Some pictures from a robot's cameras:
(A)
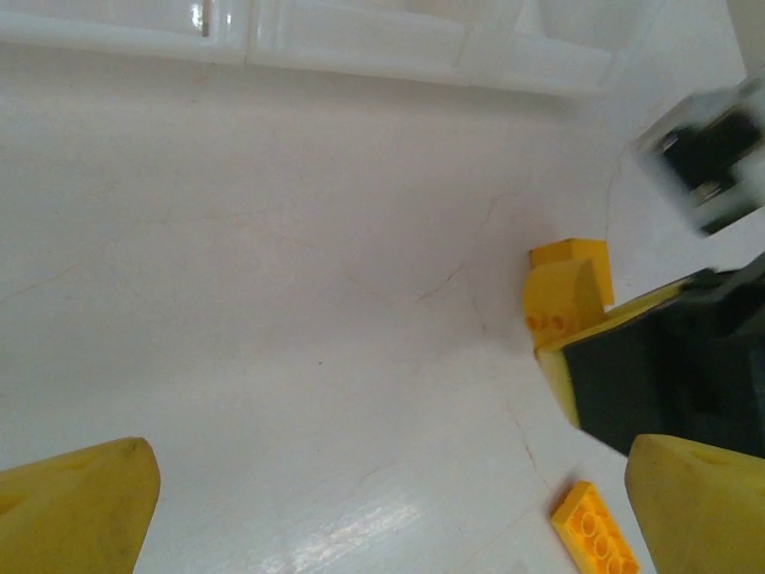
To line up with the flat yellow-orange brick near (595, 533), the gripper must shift right.
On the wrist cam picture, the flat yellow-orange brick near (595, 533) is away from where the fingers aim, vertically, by 17 cm down.
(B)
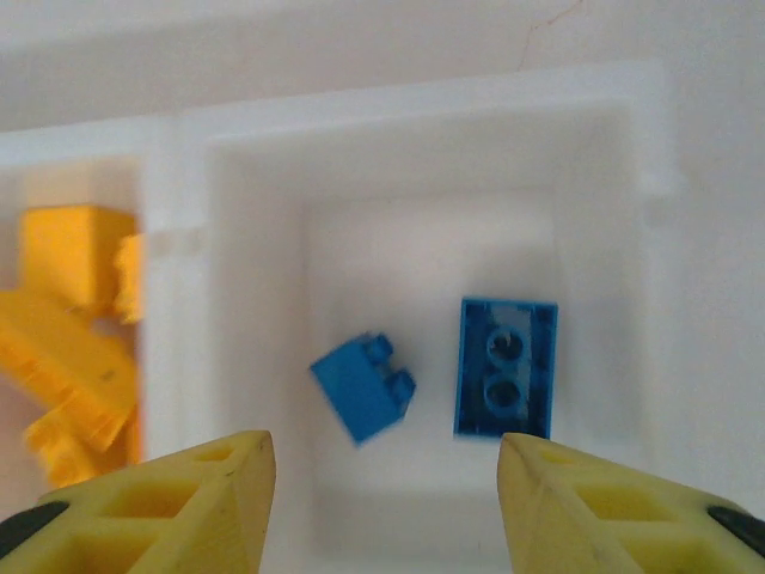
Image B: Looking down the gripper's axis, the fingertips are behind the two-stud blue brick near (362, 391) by 5 cm.
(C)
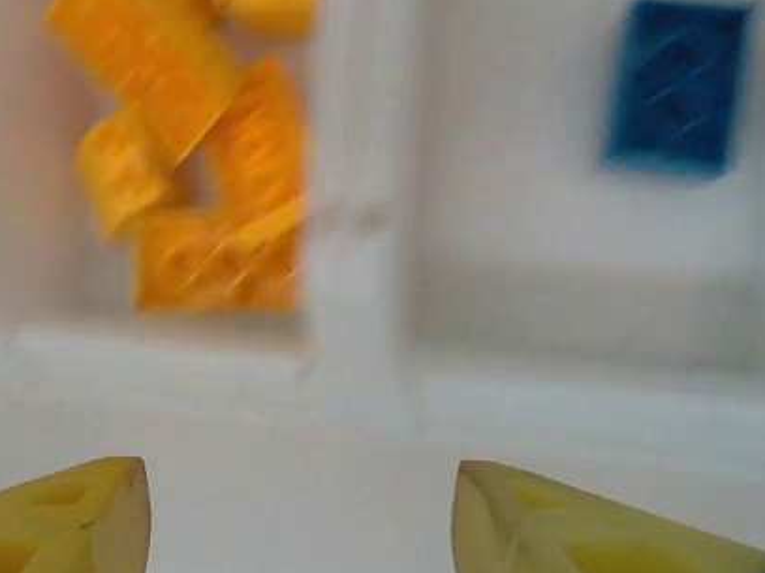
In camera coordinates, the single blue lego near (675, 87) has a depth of 20 cm.
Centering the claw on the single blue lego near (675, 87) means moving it 10 cm to the right and 2 cm up.
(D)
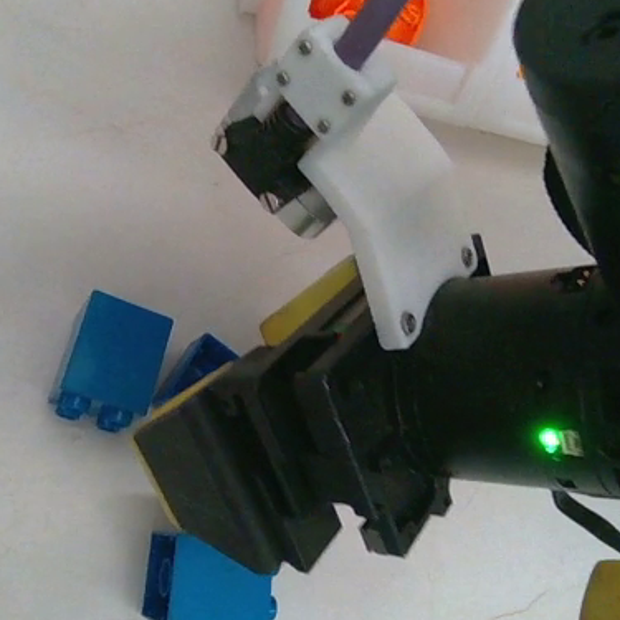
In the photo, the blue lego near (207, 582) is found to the left of the gripper.
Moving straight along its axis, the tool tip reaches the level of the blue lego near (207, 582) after 10 cm.
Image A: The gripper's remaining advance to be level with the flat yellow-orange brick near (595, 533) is 11 cm.
